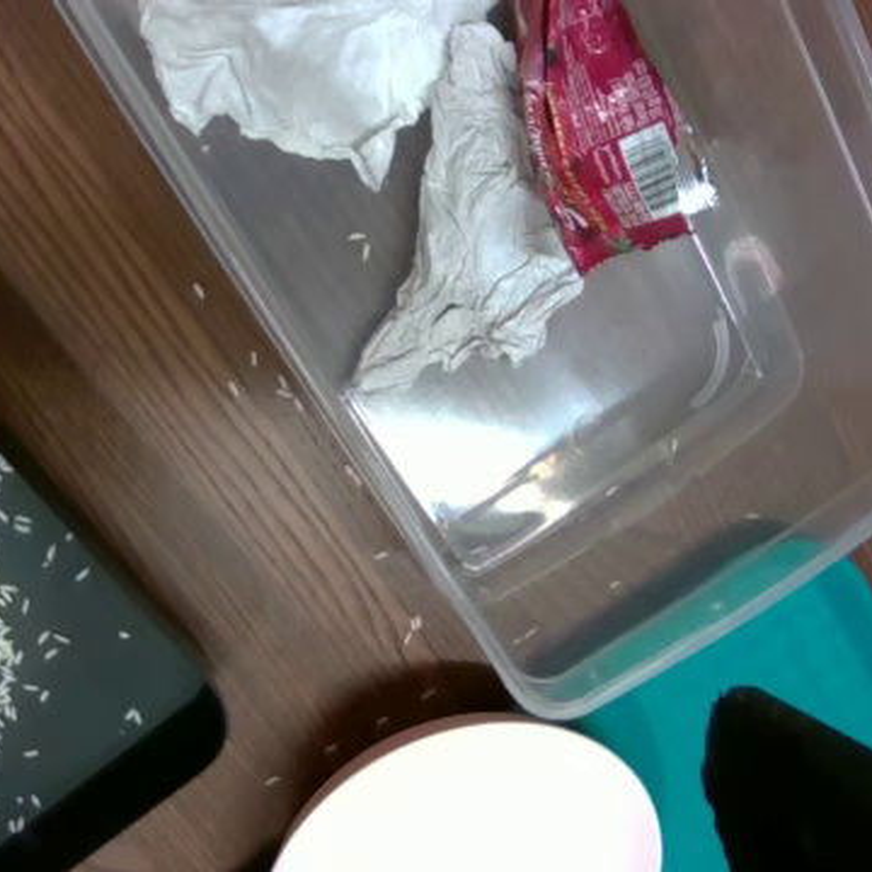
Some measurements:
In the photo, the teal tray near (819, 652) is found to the right of the gripper.
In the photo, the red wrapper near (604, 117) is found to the right of the gripper.
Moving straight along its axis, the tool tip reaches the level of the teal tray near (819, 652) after 226mm.
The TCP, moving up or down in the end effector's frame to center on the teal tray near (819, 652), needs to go 189mm down.
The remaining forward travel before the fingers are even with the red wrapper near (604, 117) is 231mm.
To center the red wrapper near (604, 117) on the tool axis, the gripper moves 96mm right and 52mm up.
